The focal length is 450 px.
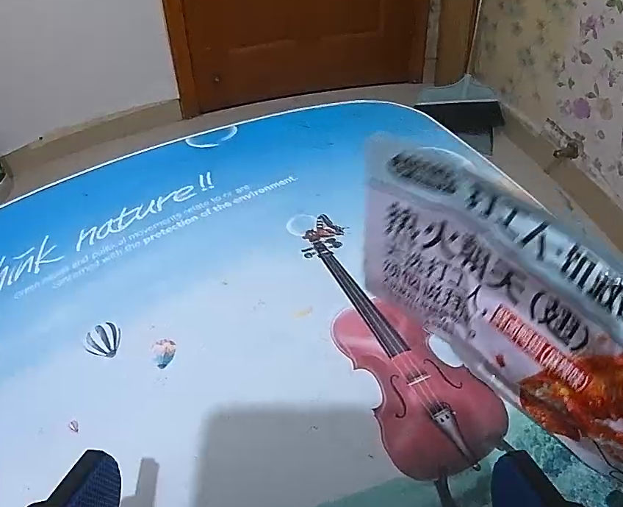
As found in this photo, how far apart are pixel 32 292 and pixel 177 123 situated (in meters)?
1.403

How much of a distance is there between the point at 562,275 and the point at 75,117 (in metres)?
1.594

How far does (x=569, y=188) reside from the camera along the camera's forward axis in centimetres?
116.8

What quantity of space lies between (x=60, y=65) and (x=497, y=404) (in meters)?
1.534

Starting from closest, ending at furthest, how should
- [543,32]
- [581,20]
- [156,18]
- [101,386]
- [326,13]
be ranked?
[101,386], [581,20], [543,32], [156,18], [326,13]

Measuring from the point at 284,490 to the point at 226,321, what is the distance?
73 mm

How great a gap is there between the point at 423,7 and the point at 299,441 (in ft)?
5.608

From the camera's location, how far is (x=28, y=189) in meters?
1.269

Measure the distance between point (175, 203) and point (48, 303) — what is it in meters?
0.086

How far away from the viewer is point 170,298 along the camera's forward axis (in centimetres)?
18.6

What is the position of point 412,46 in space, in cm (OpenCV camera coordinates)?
(38.2, -80.5, 158.3)

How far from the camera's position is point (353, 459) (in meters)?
0.133

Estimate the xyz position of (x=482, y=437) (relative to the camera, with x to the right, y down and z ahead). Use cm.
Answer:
(5.8, 6.0, 13.6)

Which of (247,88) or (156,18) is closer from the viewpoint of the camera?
(156,18)

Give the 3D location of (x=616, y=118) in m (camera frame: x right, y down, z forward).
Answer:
(0.785, -0.386, 0.950)

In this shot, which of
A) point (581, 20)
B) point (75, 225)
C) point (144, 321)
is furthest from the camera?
point (581, 20)

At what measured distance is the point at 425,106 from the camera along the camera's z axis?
4.307ft

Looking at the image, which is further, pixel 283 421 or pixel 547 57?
pixel 547 57

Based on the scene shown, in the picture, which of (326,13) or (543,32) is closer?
(543,32)

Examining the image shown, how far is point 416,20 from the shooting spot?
4.937 feet

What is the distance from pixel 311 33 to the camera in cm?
143.2

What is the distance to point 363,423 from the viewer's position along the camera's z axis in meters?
0.142

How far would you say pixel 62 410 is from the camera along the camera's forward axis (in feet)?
0.478
